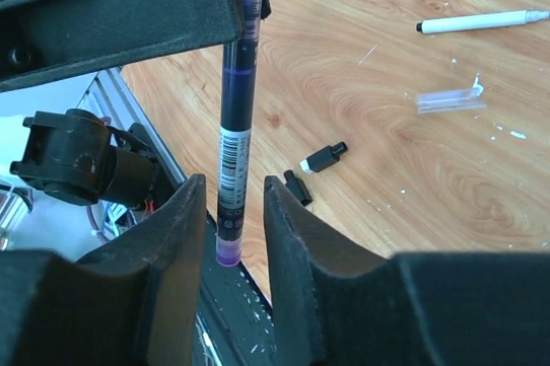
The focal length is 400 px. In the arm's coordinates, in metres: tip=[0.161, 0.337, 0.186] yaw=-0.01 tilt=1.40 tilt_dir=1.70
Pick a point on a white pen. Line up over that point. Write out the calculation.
White pen: pixel (484, 21)
Spot straight below the gripper: (396, 251)
Error right in the picture: about 0.095 m
Error up in the picture: about 0.142 m
Picture right, in the arm's axes = (cos(yaw), sin(yaw)) = (cos(-0.01), sin(-0.01)) = (1.000, -0.010)
Picture up, in the arm's axes = (-sin(yaw), cos(yaw)) = (0.010, 1.000)
Move = error right * picture right + error up * picture up = 0.095 * (1.000, -0.010) + 0.142 * (0.010, 1.000) = (0.096, 0.141) m
New position = tip + move = (0.161, 0.337) + (0.096, 0.141) = (0.257, 0.478) m
Distance to move = sqrt(0.096^2 + 0.141^2) = 0.171 m
Lined up before moving (within 0.02 m)? 0.171 >= 0.02, so no
